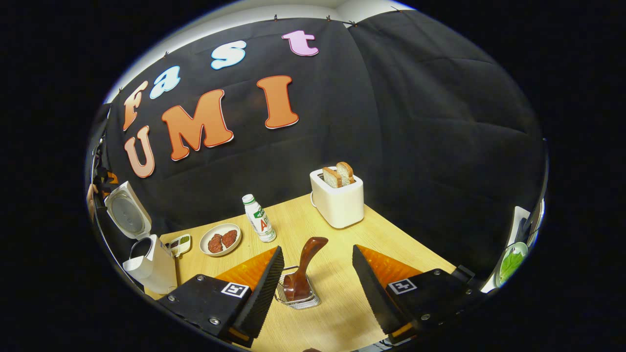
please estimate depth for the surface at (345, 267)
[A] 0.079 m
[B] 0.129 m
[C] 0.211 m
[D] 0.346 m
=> [D] 0.346 m
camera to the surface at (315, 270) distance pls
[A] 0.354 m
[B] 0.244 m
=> [A] 0.354 m
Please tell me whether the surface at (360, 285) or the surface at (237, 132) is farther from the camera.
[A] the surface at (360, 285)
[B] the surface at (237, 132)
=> [B] the surface at (237, 132)
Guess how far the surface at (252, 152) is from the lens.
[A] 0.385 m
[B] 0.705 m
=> [B] 0.705 m
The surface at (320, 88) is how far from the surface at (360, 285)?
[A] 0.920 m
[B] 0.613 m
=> [A] 0.920 m
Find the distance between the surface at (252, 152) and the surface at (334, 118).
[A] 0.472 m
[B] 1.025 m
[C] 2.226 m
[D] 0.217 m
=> [A] 0.472 m
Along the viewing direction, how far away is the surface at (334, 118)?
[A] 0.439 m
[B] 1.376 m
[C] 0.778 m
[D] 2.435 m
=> [C] 0.778 m
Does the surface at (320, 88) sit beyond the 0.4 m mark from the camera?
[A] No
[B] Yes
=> [B] Yes
